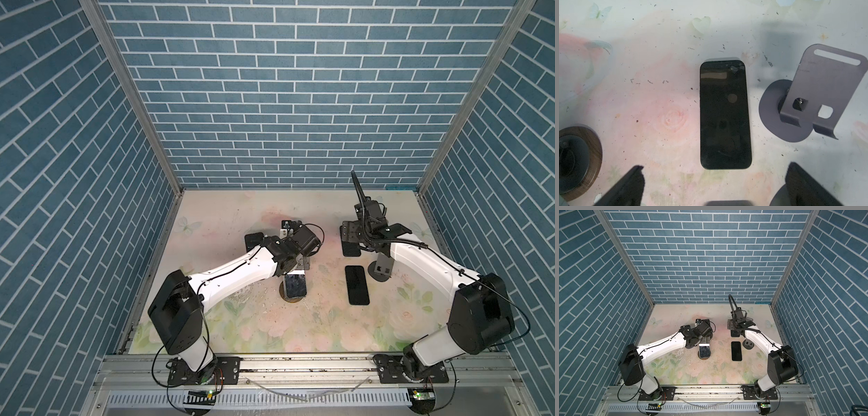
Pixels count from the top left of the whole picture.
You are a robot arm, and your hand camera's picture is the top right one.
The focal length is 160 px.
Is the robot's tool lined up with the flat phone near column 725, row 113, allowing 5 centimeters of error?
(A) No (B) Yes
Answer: (A) No
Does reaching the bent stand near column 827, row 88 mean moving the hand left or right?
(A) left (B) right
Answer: (B) right
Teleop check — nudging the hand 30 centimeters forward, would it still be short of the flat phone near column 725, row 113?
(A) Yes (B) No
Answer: (B) No
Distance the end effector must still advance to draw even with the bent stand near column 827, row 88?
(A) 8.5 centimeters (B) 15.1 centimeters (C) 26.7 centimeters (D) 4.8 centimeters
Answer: (A) 8.5 centimeters
